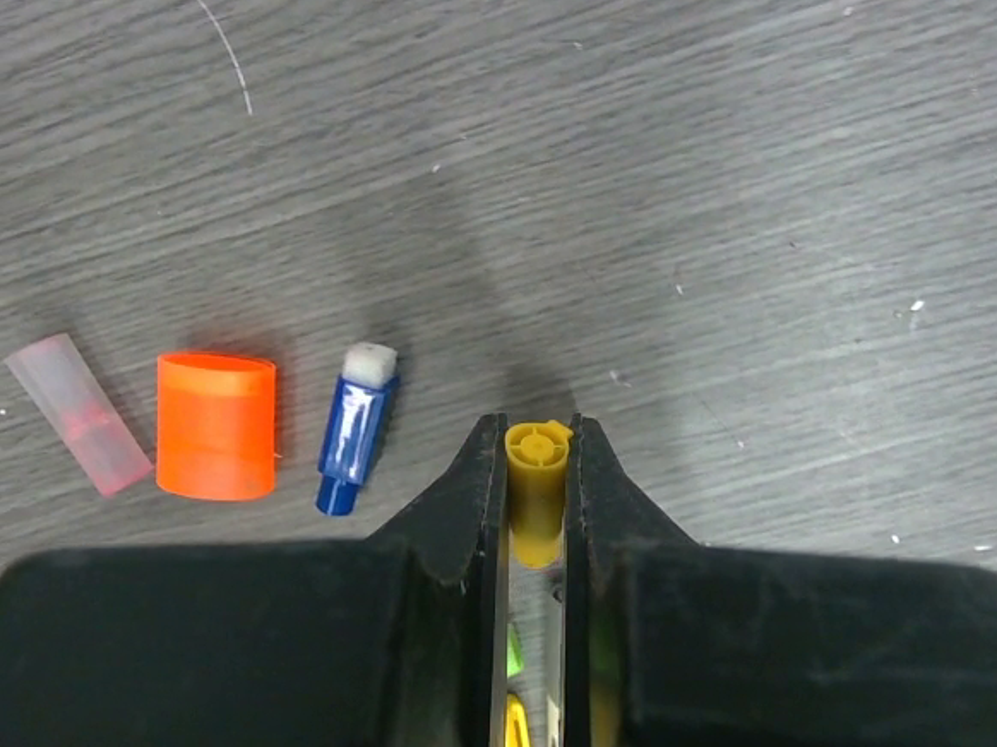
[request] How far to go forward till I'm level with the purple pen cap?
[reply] 1.2 cm
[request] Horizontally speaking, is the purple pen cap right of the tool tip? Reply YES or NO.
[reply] NO
